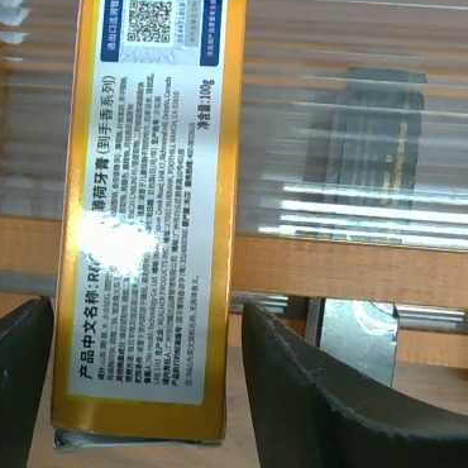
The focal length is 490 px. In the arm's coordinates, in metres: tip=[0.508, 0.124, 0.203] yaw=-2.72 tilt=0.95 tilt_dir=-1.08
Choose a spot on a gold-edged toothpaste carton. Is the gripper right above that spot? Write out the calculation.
Gold-edged toothpaste carton: at (152, 200)
Spot straight below the gripper: (145, 310)
Offset right in the image ≈ 0.005 m
Offset up in the image ≈ 0.030 m
Image right, in the arm's axes = (cos(yaw), sin(yaw)) = (cos(-2.72), sin(-2.72)) = (-0.912, -0.409)
Image up, in the arm's axes = (-sin(yaw), cos(yaw)) = (0.409, -0.912)
Move = offset right * image right + offset up * image up = 0.005 * (-0.912, -0.409) + 0.030 * (0.409, -0.912) = (0.008, -0.029) m
Target = tip + move = (0.508, 0.124) + (0.008, -0.029) = (0.516, 0.095) m
Distance to move = sqrt(0.008^2 + (-0.029)^2) = 0.030 m
Lined up (within 0.02 m)? 0.030 >= 0.02, so no
